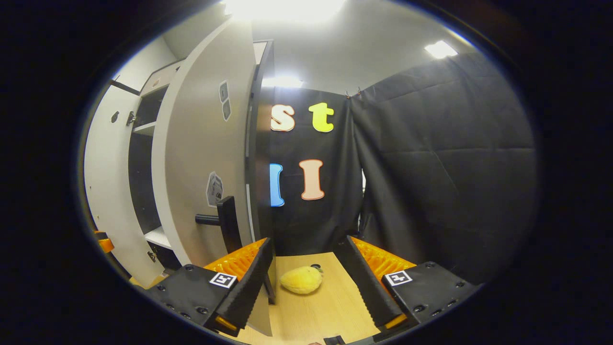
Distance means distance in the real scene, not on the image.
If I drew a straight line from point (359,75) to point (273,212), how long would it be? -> around 1.574 meters
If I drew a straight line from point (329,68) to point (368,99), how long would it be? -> around 0.632 meters
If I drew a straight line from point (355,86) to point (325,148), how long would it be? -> around 0.820 meters
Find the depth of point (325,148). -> around 1.069 meters
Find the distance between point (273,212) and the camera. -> around 0.920 meters
